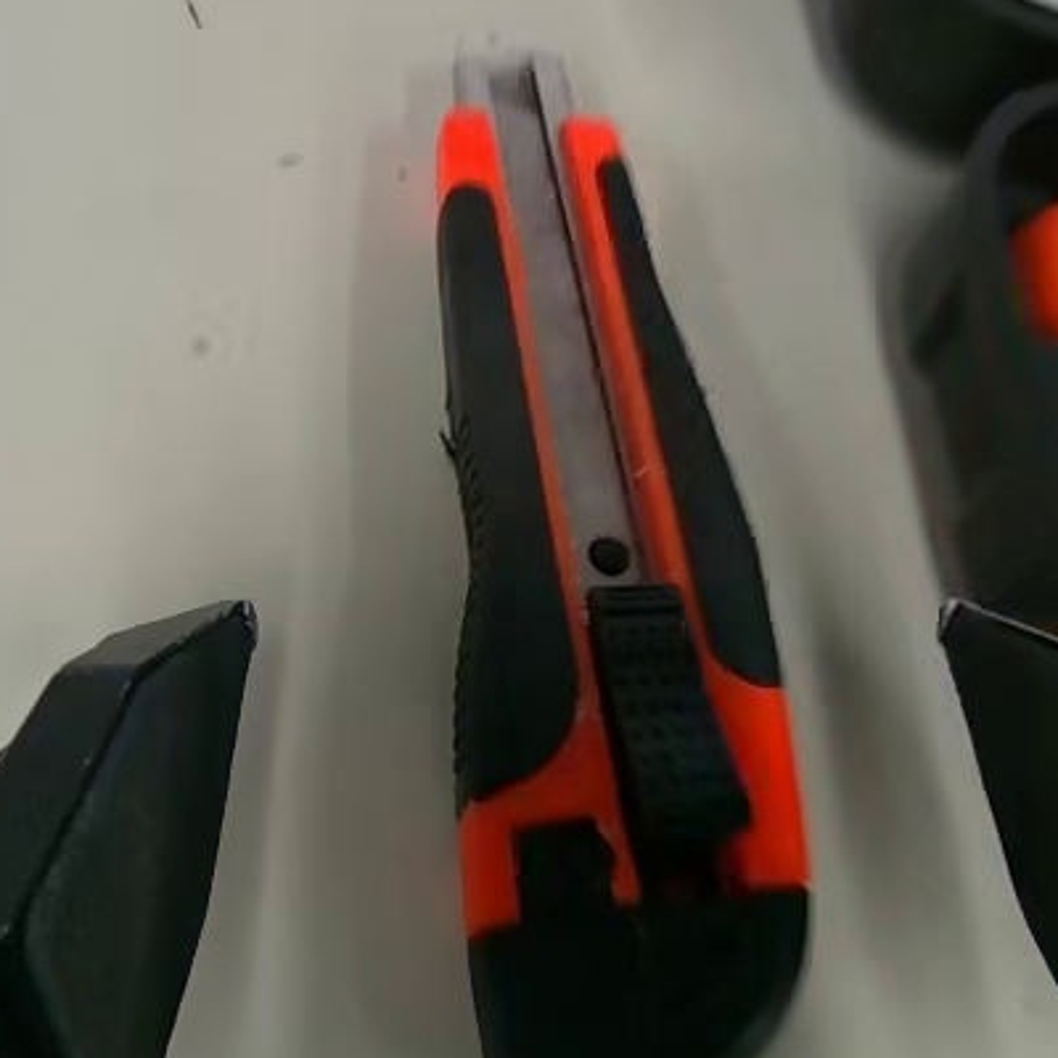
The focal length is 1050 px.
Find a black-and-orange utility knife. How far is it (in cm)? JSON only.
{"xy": [630, 810], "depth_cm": 10.5}
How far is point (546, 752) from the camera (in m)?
0.106
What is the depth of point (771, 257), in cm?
15.7
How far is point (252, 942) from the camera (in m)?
0.106
